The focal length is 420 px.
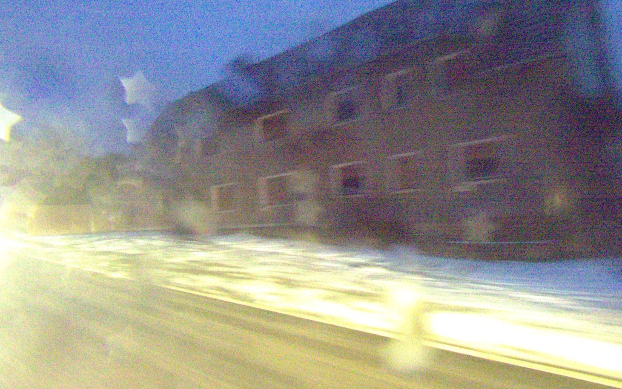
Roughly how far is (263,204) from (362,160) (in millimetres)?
6236

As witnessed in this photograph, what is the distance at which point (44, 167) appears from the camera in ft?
238

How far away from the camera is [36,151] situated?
75.4m

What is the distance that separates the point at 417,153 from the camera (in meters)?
14.6

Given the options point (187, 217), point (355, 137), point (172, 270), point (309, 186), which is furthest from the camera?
point (187, 217)

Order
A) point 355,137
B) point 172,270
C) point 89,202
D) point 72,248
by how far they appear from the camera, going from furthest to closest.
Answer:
1. point 89,202
2. point 72,248
3. point 355,137
4. point 172,270

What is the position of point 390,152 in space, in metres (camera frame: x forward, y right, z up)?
(15.34, 2.89, 1.46)

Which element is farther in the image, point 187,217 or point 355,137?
point 187,217

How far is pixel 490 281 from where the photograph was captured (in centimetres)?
808

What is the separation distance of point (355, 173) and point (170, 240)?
8557mm

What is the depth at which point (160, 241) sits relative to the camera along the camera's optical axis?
1906 cm

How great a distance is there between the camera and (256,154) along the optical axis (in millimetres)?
20705

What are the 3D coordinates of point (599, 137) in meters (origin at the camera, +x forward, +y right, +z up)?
(13.50, 9.47, 1.82)

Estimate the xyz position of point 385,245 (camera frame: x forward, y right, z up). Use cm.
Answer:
(1388, 249, -162)

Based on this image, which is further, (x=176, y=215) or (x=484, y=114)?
(x=176, y=215)

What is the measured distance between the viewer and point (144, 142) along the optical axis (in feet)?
98.9

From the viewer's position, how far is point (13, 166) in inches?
2857

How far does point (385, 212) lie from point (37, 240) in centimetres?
2057

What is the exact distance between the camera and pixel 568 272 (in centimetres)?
880

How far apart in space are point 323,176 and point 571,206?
930 cm

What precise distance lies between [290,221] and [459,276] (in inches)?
376

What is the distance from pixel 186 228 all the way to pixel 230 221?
4104 mm
